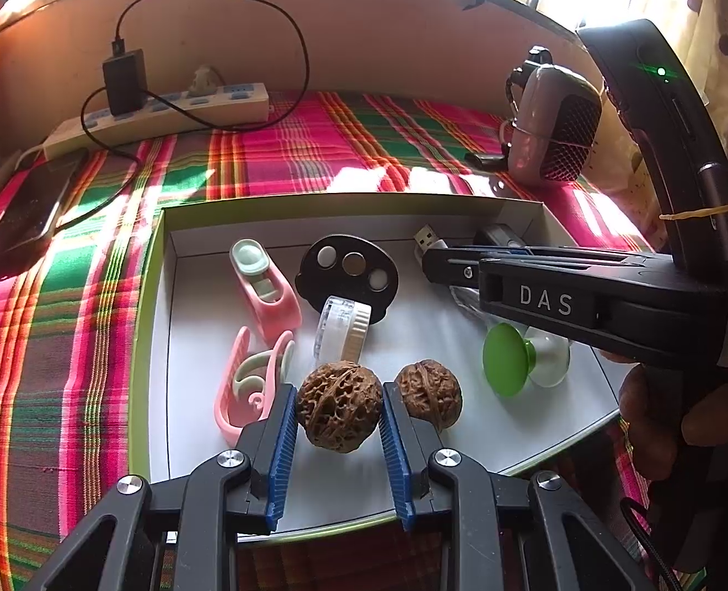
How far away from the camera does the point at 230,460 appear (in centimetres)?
7.3

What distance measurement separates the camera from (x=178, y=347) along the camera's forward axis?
135 mm

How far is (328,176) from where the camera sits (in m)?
0.244

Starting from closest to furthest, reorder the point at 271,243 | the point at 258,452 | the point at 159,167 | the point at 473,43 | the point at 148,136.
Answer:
the point at 258,452, the point at 271,243, the point at 159,167, the point at 148,136, the point at 473,43

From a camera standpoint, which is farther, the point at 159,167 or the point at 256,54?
the point at 256,54

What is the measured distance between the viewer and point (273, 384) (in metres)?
0.116

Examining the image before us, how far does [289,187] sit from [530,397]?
0.666 ft

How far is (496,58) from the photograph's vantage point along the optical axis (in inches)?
16.50

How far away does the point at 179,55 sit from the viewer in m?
0.297

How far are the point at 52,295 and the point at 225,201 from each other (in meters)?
0.123

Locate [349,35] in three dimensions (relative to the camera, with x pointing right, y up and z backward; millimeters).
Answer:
(-10, 346, -354)

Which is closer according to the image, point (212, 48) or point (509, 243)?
point (509, 243)

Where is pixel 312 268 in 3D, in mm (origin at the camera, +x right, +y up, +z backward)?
(-24, 13, -156)

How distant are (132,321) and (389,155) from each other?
0.819 ft

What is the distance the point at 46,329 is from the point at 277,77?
40.1cm

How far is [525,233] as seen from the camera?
0.764 feet

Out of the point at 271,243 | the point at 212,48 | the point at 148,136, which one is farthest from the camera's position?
the point at 212,48

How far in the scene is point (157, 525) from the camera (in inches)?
2.21

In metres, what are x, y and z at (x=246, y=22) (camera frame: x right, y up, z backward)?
(-0.135, 0.339, -0.299)

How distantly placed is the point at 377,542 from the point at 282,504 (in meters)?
0.054

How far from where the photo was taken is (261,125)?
0.301 metres

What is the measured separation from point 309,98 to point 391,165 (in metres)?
0.197
